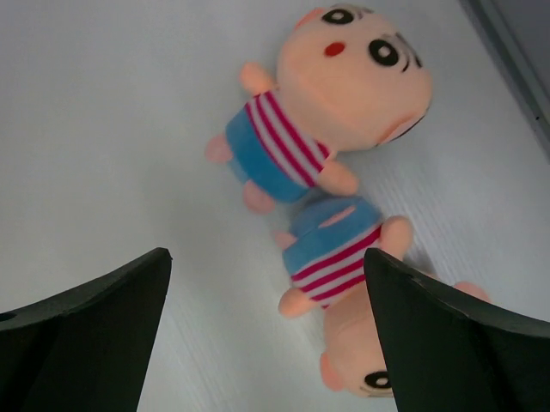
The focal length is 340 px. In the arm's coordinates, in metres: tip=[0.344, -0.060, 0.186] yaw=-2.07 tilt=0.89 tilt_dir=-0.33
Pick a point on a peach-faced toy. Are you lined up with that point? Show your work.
Peach-faced toy: pixel (325, 244)
Where the gripper would land if lowered vertically: (298, 234)
Gap right in the picture: about 0.021 m
Gap up in the picture: about -0.006 m
Picture right, in the arm's axes = (cos(yaw), sin(yaw)) = (cos(-2.07), sin(-2.07)) = (-0.479, -0.878)
Picture up, in the arm's axes = (-sin(yaw), cos(yaw)) = (0.878, -0.479)
Move = gap right * picture right + gap up * picture up = 0.021 * (-0.479, -0.878) + (-0.006) * (0.878, -0.479) = (-0.015, -0.016) m
Target = tip + move = (0.344, -0.060) + (-0.015, -0.016) = (0.329, -0.076) m
Distance to move = sqrt((-0.015)^2 + (-0.016)^2) = 0.022 m
Lined up (within 0.02 m)? 0.022 >= 0.02, so no
